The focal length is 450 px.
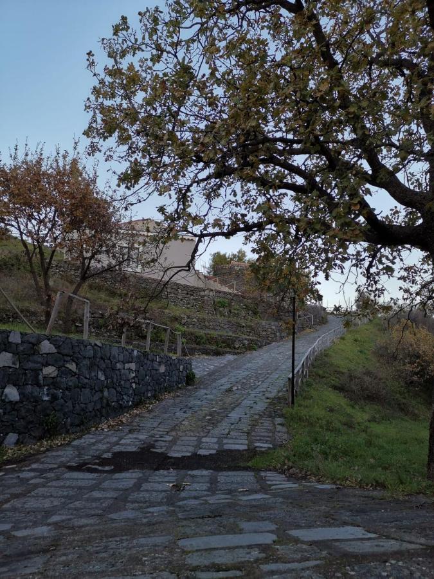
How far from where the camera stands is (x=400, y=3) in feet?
20.0

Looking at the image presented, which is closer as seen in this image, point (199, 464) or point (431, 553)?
point (431, 553)

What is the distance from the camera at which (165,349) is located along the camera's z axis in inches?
548

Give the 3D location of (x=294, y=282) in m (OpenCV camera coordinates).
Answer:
(1.16, -0.11, 6.76)

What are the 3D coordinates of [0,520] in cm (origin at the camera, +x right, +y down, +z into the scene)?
(-197, 210, 411)

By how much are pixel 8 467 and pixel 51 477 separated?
743 mm

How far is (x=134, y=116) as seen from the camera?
707 cm

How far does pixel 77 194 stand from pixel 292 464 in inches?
440

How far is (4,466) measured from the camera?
597 centimetres

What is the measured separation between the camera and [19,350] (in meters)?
6.79

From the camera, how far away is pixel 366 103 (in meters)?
5.42

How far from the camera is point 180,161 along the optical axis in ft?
22.0

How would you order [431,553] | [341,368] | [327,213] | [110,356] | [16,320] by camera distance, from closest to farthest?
[431,553]
[327,213]
[110,356]
[16,320]
[341,368]

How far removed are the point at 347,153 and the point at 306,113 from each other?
170cm

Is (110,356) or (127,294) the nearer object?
(127,294)

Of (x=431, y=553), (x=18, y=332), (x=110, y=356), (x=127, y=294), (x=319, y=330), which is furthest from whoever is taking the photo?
(x=319, y=330)

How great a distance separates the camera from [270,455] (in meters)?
7.21

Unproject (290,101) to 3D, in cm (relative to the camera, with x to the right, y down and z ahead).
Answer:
(96, -247, 593)

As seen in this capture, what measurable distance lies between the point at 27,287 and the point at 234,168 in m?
15.0

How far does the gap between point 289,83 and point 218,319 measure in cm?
2136

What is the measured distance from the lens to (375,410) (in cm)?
1596

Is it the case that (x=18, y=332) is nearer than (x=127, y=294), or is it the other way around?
(x=18, y=332)

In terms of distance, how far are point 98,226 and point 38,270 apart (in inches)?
314
